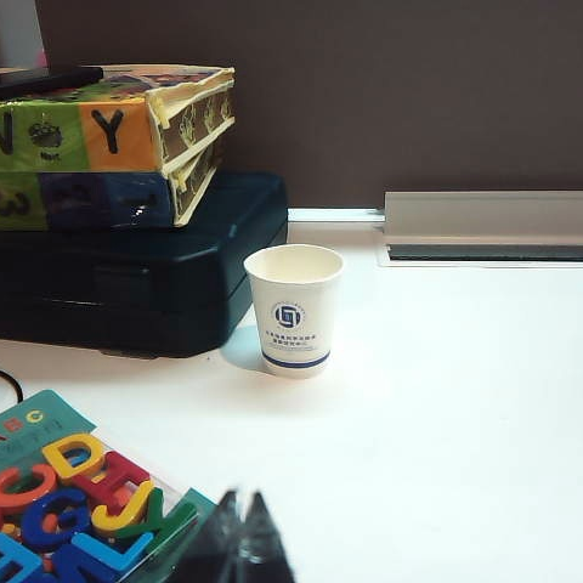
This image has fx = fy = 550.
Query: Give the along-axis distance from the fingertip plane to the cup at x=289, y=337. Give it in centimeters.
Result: Roughly 27.0 cm.
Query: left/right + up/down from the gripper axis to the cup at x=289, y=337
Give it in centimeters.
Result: 0.2 cm to the right / 14.3 cm down.
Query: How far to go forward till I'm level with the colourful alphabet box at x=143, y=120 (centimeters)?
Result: Roughly 34.7 cm.
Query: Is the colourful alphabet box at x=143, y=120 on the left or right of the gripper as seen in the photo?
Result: Left.
